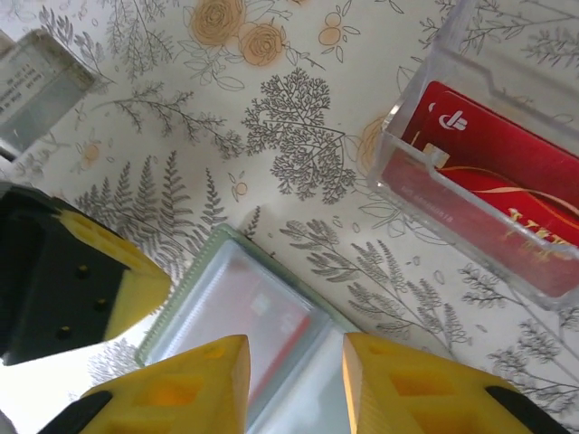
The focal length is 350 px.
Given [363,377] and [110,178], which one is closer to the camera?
[363,377]

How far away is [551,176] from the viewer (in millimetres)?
126

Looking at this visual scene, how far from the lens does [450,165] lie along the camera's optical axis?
0.15 m

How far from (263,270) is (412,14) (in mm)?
160

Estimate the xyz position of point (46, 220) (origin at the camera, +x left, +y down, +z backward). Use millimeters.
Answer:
(99, 1, -141)

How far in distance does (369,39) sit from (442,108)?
0.08m

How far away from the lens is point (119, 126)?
24.8 cm

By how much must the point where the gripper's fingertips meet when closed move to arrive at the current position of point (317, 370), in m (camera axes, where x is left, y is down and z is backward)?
(-0.012, 0.043, -0.087)

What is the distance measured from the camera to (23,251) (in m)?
0.14

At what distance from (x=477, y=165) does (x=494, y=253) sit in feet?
0.15

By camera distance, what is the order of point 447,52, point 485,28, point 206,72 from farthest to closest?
1. point 206,72
2. point 485,28
3. point 447,52

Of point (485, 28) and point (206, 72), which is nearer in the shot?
point (485, 28)

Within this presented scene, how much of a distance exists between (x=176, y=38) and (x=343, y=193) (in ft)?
0.52

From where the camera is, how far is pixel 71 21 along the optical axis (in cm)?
27.4

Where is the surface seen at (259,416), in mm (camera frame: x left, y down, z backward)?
(18, 107, -188)

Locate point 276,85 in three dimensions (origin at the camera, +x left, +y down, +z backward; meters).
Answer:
(0.009, -0.079, -0.212)

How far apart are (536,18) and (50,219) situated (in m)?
0.24

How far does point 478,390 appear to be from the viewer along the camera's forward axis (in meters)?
0.06

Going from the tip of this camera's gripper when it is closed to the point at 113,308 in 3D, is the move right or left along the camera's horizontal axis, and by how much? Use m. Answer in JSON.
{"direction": "left", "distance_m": 0.080}

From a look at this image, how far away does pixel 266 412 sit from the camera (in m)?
0.19

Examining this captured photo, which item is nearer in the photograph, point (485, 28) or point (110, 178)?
point (485, 28)

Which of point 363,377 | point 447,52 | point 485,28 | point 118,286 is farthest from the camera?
point 485,28

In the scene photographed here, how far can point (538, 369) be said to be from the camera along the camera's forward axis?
0.514 ft

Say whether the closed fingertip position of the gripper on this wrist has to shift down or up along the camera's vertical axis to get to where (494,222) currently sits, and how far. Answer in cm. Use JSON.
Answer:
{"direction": "up", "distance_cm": 3.3}

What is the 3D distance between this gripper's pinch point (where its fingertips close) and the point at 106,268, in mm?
98

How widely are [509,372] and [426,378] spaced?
121 mm

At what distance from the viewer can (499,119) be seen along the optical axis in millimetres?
127
